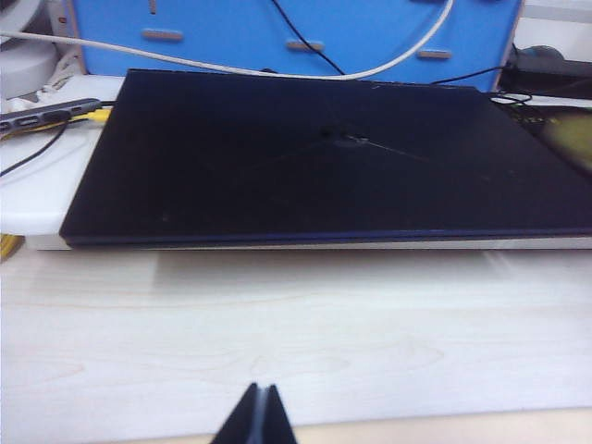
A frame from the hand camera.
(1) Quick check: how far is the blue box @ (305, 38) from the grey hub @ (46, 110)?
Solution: 26.4 centimeters
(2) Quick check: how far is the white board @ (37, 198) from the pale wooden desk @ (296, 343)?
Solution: 18.9 centimeters
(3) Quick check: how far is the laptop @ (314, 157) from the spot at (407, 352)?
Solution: 14.0 centimeters
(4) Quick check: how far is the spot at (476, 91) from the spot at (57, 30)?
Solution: 44.0 centimeters
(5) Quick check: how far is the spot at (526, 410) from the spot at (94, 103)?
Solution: 36.7 centimeters
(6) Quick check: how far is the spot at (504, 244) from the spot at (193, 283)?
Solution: 21.0 centimeters
